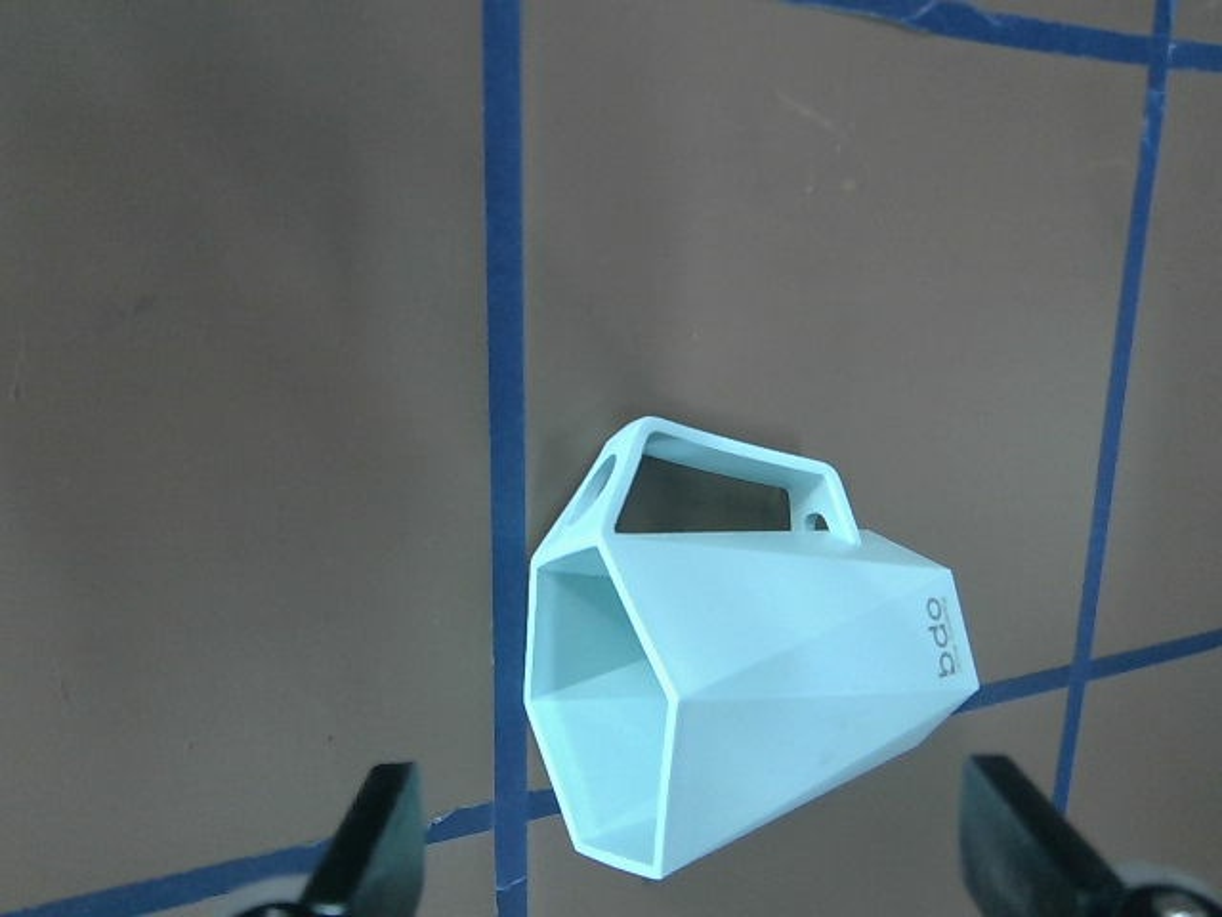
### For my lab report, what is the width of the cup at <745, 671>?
Around 11cm.

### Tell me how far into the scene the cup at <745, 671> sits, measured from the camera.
Around 20cm.

